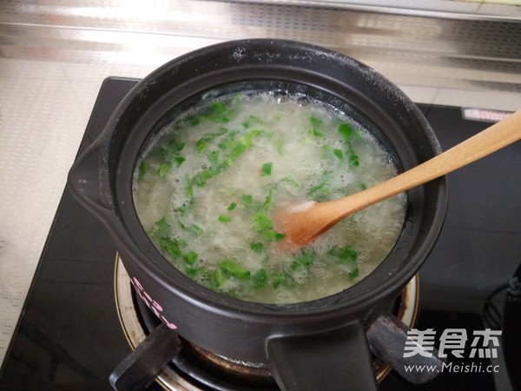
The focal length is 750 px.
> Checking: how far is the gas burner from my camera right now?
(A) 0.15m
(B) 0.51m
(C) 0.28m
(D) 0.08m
(B) 0.51m
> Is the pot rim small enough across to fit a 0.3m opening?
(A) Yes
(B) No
(A) Yes
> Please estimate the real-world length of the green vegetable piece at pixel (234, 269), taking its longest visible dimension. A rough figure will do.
0.02m
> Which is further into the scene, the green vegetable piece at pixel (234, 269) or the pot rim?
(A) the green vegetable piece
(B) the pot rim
(A) the green vegetable piece
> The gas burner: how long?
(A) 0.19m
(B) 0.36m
(A) 0.19m
